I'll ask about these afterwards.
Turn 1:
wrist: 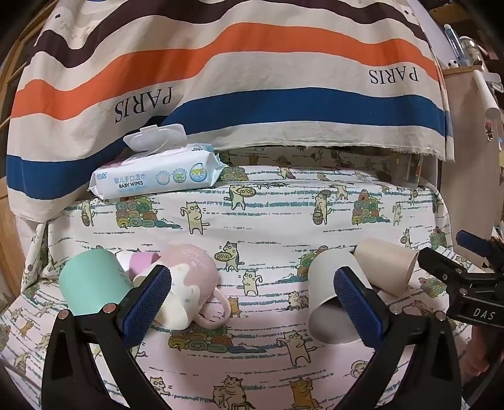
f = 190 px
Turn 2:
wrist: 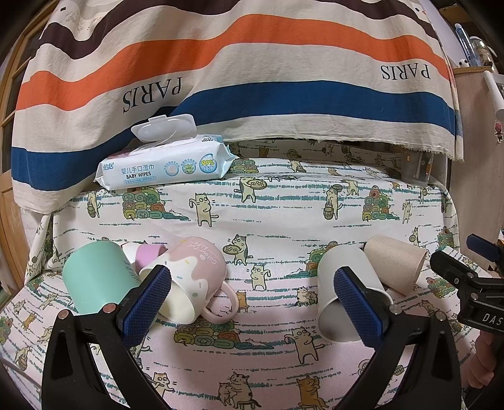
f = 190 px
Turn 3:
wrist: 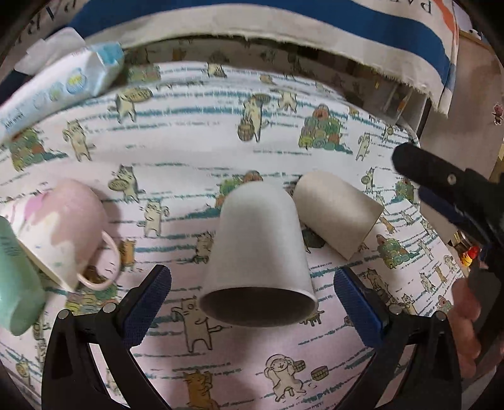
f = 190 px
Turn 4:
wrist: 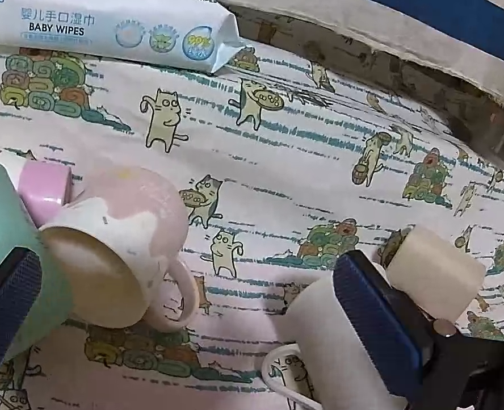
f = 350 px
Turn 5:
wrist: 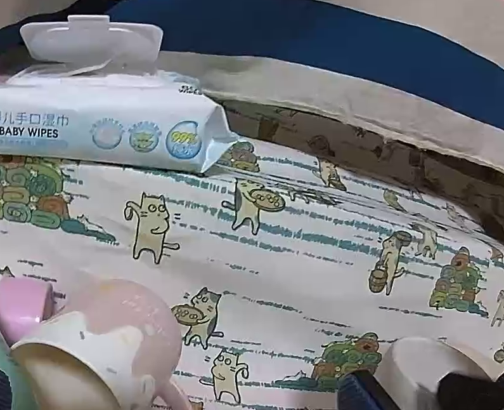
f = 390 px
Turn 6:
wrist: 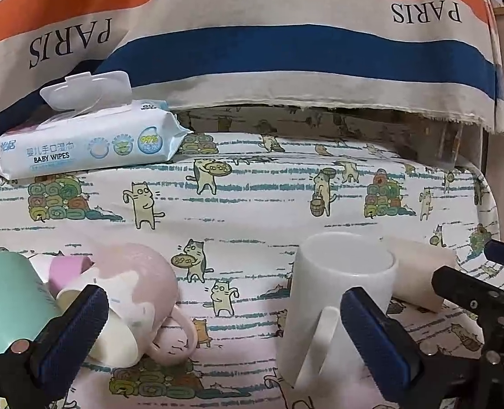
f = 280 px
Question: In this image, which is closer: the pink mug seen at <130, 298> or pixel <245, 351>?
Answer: the pink mug seen at <130, 298>

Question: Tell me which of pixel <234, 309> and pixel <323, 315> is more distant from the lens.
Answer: pixel <234, 309>

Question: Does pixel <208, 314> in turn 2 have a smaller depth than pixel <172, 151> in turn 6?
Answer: yep

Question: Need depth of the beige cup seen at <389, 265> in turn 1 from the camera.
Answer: 22.9 cm

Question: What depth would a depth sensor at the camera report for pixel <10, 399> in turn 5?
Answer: 8.8 cm

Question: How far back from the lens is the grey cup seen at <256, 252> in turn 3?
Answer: 11.5 cm

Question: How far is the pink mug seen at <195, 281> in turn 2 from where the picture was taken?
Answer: 18.6 cm

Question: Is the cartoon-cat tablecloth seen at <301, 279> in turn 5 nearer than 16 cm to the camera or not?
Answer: nope

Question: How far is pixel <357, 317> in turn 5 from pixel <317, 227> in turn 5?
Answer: 9.3 cm

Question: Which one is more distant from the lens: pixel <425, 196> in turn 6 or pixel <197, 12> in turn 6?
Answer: pixel <425, 196> in turn 6

